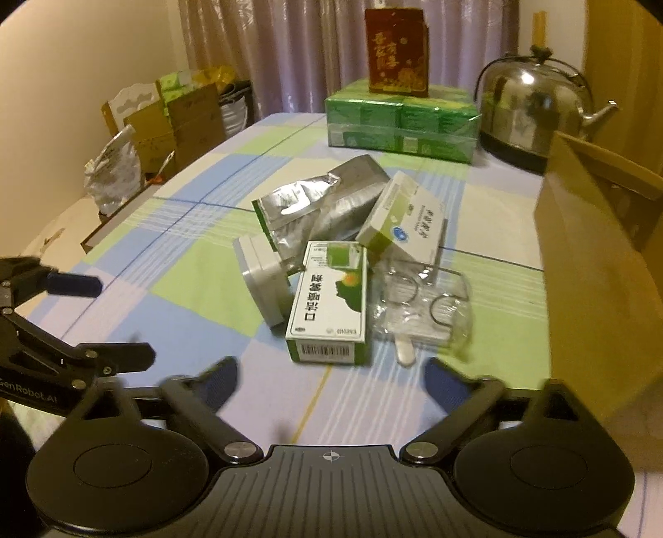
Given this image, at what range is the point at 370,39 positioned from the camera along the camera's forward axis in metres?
0.41

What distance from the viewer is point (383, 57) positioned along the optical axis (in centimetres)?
42.2

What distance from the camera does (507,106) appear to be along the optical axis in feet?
1.39

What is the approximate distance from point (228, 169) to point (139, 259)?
0.24 meters

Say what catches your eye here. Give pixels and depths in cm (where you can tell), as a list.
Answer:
- kettle (526, 108): 40.0 cm
- green pack (398, 120): 45.1 cm
- clear packet (422, 306)
- foil pouch (332, 202): 31.0 cm
- cardboard box (597, 265)
- white plug-in light (265, 281): 21.9 cm

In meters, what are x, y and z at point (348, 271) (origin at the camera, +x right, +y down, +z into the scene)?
(0.016, -0.012, 0.257)

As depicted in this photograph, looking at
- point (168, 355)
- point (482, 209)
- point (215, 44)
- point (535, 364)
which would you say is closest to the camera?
point (535, 364)

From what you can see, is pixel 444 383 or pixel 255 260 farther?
pixel 255 260

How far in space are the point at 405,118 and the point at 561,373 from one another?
0.43 m

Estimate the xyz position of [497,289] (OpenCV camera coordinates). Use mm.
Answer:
(164, 3, 271)

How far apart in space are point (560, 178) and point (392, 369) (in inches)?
10.49

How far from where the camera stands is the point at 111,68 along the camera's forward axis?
3.544 feet

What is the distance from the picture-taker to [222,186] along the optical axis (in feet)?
1.49

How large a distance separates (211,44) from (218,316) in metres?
1.92

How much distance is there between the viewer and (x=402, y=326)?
23.4 centimetres

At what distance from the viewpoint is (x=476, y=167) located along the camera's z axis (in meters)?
0.46

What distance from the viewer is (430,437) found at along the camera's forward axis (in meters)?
0.06

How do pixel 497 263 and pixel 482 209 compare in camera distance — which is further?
pixel 482 209
